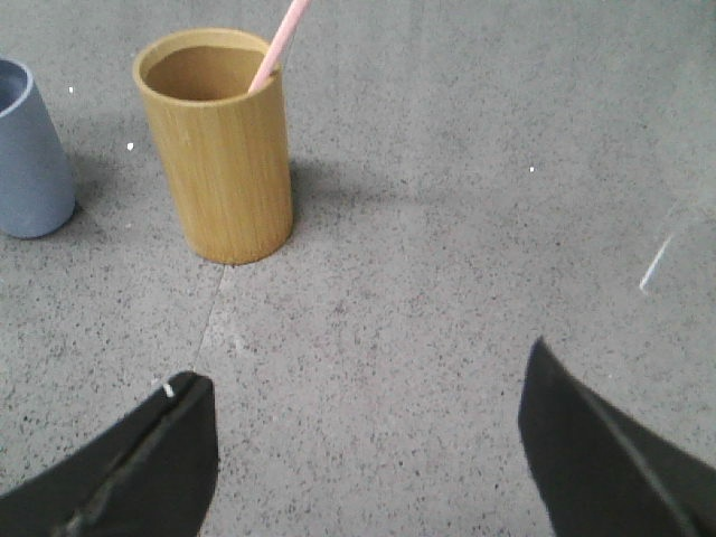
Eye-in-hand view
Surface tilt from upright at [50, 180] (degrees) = 7°
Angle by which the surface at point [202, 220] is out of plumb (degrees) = 0°
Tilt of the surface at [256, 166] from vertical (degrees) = 0°
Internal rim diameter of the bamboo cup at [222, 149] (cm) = 7.6 cm
